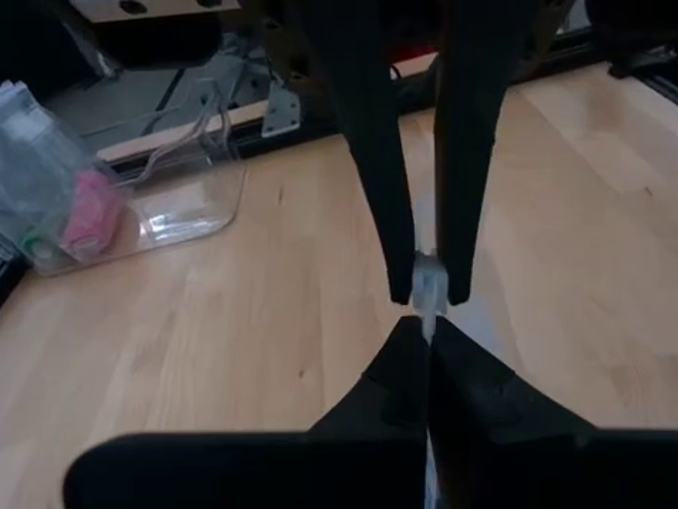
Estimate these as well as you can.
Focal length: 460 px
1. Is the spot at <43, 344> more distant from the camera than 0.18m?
Yep.
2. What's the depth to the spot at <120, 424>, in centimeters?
Close to 33.9cm.
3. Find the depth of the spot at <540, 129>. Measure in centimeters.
Estimated at 46.6cm.
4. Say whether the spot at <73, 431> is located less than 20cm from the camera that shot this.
Nope.
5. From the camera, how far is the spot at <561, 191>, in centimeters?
Its depth is about 38.4cm.
